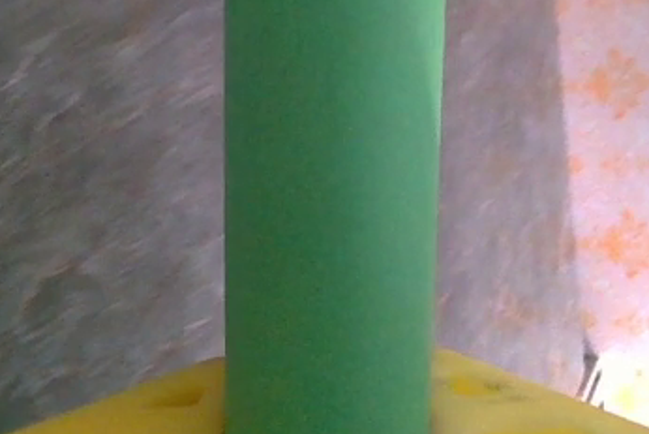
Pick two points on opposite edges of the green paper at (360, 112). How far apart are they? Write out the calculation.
Real span ≈ 1.9 cm
Endpoints: (225, 112), (439, 113)
Apparent span = √((439 - 225)² + (113 - 112)²) = 214 px
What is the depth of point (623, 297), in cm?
65.4
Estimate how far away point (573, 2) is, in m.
0.648
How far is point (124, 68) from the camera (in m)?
0.176
